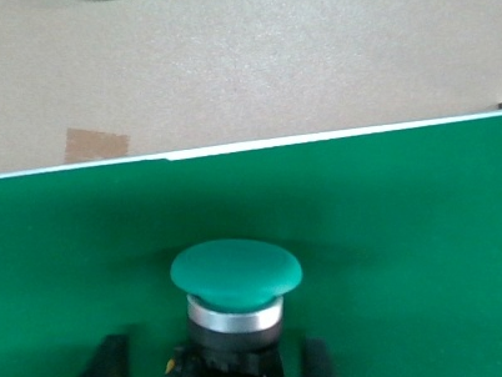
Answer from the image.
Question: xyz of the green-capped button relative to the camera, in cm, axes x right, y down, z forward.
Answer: (-0.4, 2.5, 13.7)

